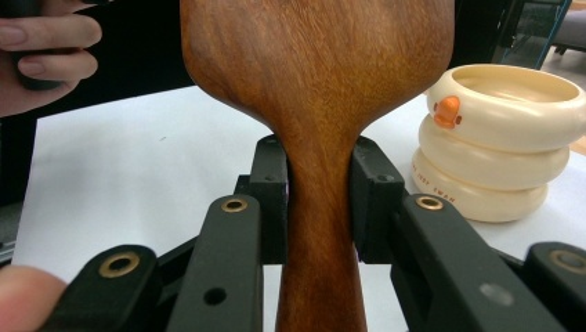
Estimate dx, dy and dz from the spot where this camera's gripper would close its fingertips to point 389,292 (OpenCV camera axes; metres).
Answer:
(0.053, 0.074, 0.079)

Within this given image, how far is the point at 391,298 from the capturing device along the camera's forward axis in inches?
7.40

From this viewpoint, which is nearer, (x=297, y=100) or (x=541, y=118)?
(x=297, y=100)

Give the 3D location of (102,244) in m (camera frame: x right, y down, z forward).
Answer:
(-0.144, 0.060, 0.226)

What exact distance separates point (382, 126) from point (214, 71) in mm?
312

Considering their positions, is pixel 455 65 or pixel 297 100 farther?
pixel 455 65

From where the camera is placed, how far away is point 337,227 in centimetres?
8.9

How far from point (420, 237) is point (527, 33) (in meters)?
1.852

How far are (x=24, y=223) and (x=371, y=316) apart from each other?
27.9 cm

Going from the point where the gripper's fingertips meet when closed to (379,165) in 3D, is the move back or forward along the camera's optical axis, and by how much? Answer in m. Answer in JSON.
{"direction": "back", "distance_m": 0.027}

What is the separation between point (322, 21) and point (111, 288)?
0.274ft

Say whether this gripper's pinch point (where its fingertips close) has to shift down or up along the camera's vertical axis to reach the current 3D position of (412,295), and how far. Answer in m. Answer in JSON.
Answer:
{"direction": "down", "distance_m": 0.023}

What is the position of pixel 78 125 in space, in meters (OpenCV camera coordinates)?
(-0.278, -0.052, 0.386)

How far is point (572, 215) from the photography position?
0.244 metres

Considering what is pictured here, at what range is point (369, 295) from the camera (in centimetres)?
19.0

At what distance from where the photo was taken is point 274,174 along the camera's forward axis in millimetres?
81

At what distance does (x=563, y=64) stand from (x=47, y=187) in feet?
12.728

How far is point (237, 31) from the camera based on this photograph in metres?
0.088

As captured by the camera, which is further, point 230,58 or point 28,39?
point 28,39

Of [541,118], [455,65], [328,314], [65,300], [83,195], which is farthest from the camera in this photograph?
[455,65]

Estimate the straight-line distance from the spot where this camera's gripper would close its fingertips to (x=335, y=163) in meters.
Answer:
0.021

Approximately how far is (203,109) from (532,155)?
363 millimetres

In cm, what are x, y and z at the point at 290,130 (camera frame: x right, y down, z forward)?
(0.0, -1.1, 9.4)

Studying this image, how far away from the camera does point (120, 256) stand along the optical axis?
0.061 metres

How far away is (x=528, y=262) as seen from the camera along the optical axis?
6.1cm

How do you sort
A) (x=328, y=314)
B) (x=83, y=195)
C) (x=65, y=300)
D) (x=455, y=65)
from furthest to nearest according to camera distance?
(x=455, y=65) → (x=83, y=195) → (x=328, y=314) → (x=65, y=300)

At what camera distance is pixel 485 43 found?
4.226ft
